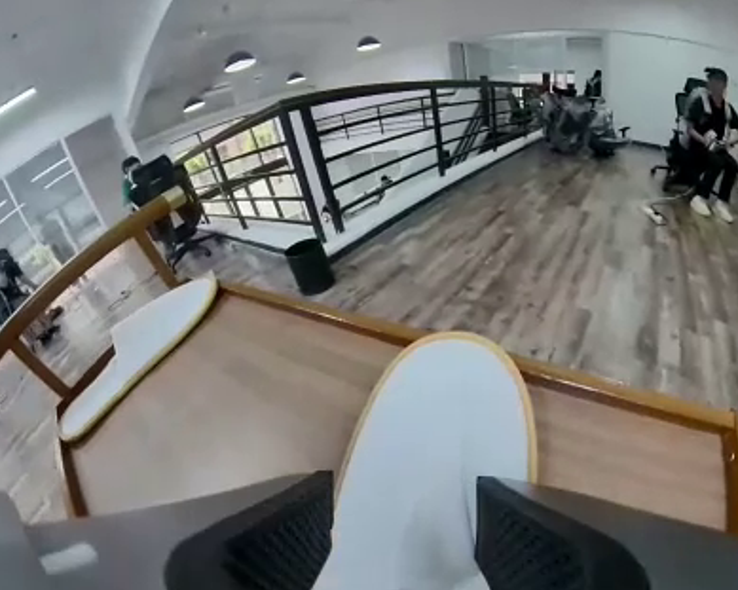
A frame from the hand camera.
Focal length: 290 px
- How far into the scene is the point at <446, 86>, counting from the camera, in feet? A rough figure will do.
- Roughly 8 ft.
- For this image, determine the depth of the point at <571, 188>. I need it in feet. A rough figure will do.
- Roughly 7 ft.
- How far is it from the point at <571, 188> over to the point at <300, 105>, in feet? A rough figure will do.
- Roughly 8 ft.
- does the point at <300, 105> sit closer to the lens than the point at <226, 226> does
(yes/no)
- Yes.
